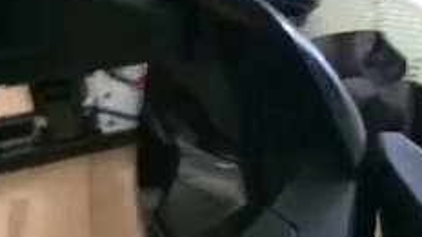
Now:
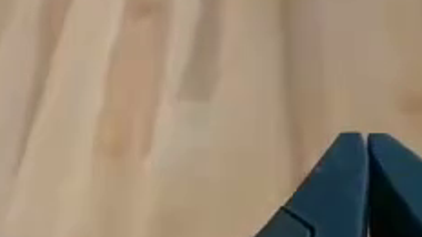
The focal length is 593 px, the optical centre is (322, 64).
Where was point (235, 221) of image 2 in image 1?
out of view
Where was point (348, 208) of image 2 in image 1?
on the gripper
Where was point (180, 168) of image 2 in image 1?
out of view
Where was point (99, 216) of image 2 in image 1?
out of view
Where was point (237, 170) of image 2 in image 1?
out of view
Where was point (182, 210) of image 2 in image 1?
out of view
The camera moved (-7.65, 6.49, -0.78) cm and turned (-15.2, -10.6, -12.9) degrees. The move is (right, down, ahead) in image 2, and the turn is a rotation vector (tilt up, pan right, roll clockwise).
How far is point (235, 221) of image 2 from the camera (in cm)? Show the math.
Same point in image 1: out of view, so can't triangulate
Estimated depth ≈ 38.0 cm
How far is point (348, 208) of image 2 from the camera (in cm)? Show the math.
Same point in image 1: it moves with the camera, so can't triangulate
Estimated depth ≈ 7.5 cm
